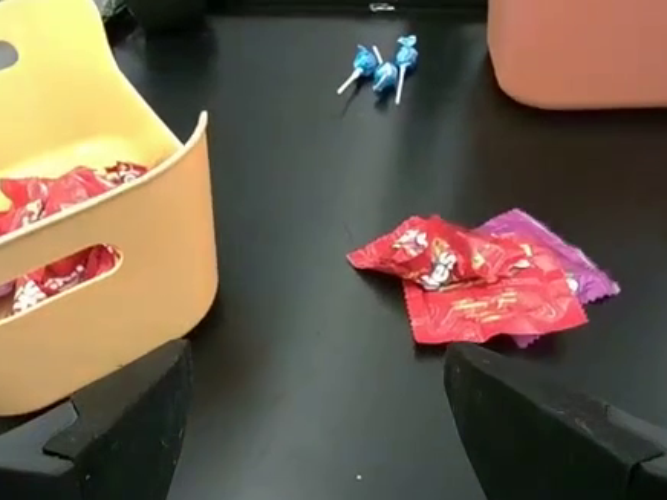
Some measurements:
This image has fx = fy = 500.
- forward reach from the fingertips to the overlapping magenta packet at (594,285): 16 centimetres
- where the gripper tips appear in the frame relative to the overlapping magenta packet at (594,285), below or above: below
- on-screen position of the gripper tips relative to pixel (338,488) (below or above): above
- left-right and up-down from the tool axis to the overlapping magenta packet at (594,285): right 17 centimetres; down 4 centimetres
